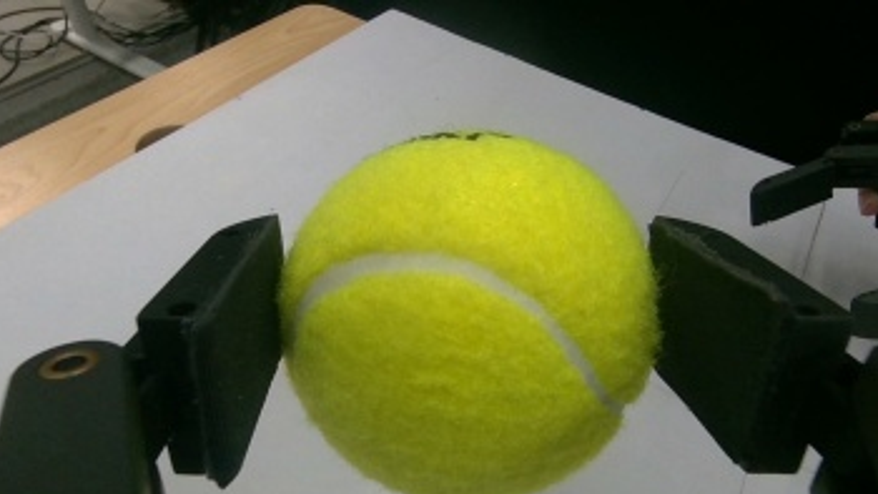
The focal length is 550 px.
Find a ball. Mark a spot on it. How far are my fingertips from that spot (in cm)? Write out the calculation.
Where the fingertips would meet: pixel (452, 277), depth ≈ 10.8 cm
Ball: pixel (467, 312), depth ≈ 6.5 cm
Forward = object depth - fingertip depth = 6.5 - 10.8 = -4.3 cm
Right of the fingertips ≈ 0.0 cm
Down from the fingertips ≈ 0.6 cm
Total distance = sqrt(forward^2 + right^2 + down^2) = sqrt((-4.3)^2 + 0.0^2 + 0.6^2) = 4.3 cm
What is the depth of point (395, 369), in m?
0.068
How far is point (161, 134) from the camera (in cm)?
40.4
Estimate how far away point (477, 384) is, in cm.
6.7
